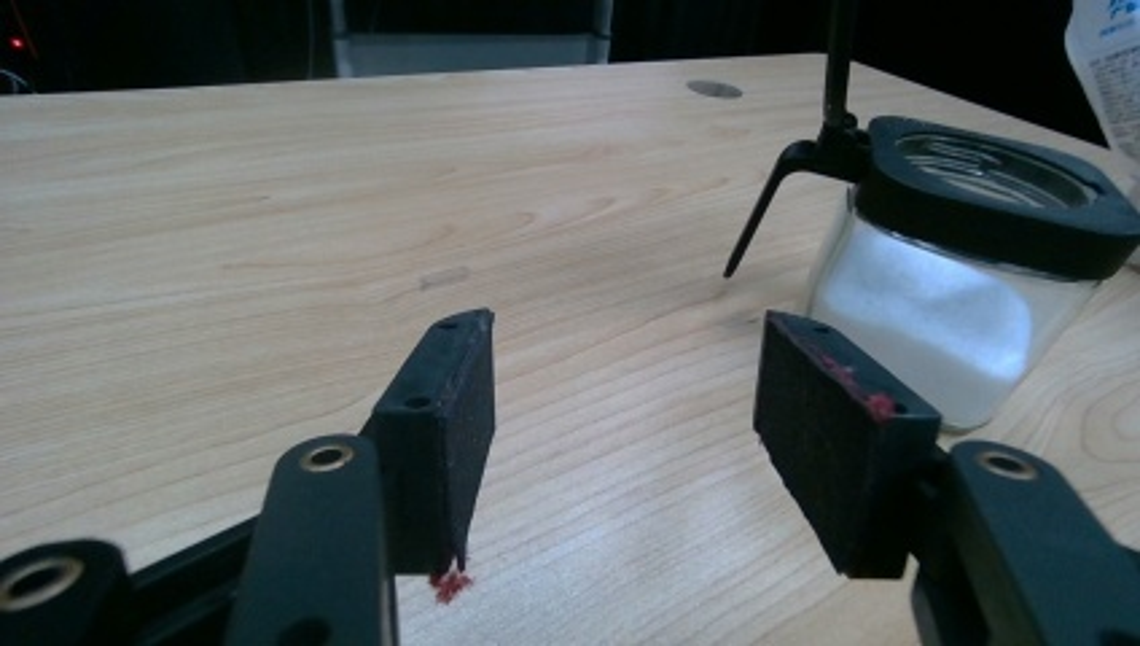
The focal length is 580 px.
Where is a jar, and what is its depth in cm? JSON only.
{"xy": [982, 235], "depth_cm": 16.1}
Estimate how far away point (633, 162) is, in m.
0.361
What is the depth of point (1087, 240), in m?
0.155
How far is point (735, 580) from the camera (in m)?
0.154
